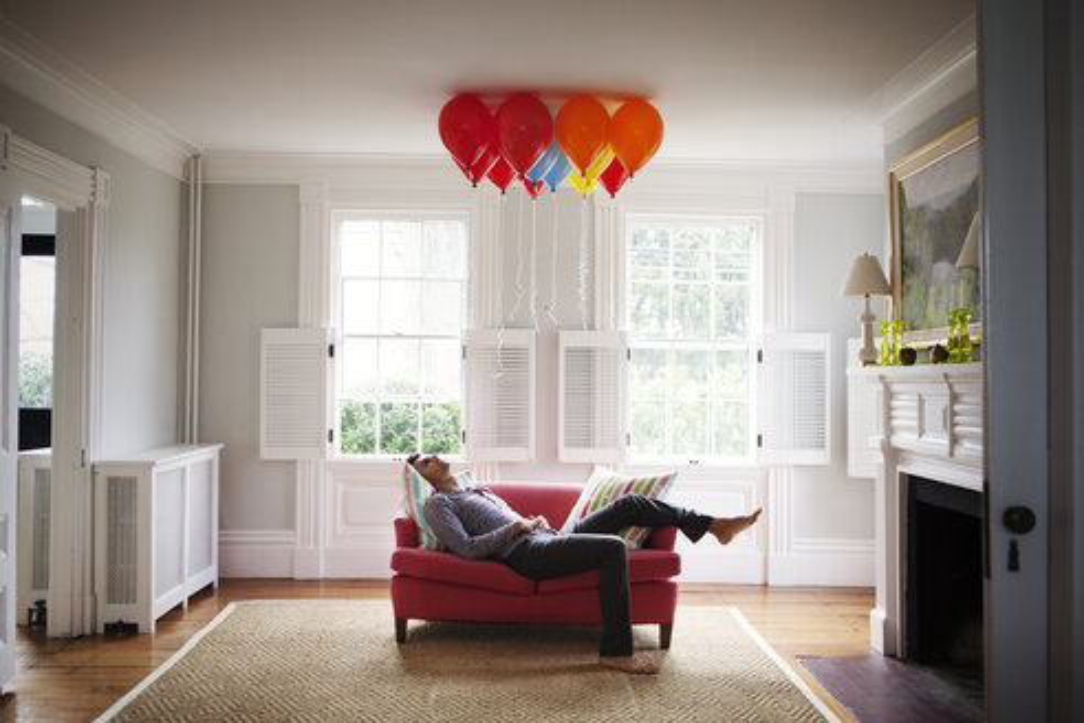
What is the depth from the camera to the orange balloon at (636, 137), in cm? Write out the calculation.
Opposite edges: (632, 98), (632, 176)
True span parallel to the image plane: about 35.2 cm
Span in the image = 176 - 98 = 78 px
Focal length: about 840 px
Depth = focal length * true span / span in the image = 840 * 35.2 / 78 = 379.1 cm
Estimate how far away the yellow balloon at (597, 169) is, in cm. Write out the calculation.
Opposite edges: (610, 148), (588, 184)
True span parallel to the image plane: about 20.0 cm
Span in the image = sqrt((610 - 588)^2 + (184 - 148)^2) = 42 px
Depth = focal length * true span / span in the image = 840 * 20.0 / 42 = 400.0 cm
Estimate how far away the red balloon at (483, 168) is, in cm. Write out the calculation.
Opposite edges: (497, 147), (469, 183)
True span parallel to the image plane: about 20.8 cm
Span in the image = sqrt((497 - 469)^2 + (183 - 147)^2) = 46 px
Depth = focal length * true span / span in the image = 840 * 20.8 / 46 = 379.8 cm
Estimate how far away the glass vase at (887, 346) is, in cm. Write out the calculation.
Opposite edges: (886, 321), (887, 365)
True span parallel to the image plane: about 21.3 cm
Span in the image = sqrt((887 - 886)^2 + (365 - 321)^2) = 44 px
Depth = focal length * true span / span in the image = 840 * 21.3 / 44 = 406.6 cm
